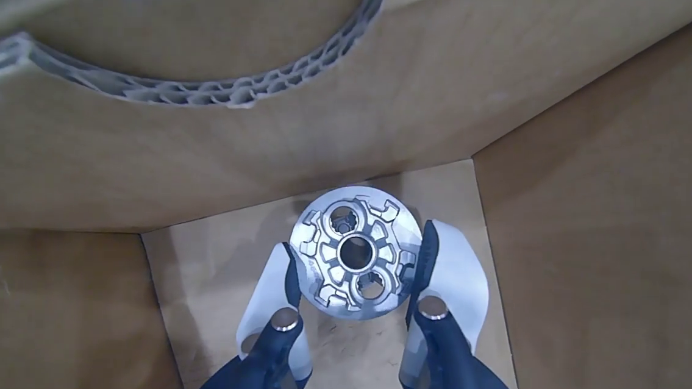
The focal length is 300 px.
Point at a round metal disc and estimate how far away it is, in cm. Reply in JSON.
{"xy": [352, 259], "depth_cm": 12.0}
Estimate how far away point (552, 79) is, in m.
0.087
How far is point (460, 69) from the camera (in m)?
0.070
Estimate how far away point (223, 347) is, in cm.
18.6
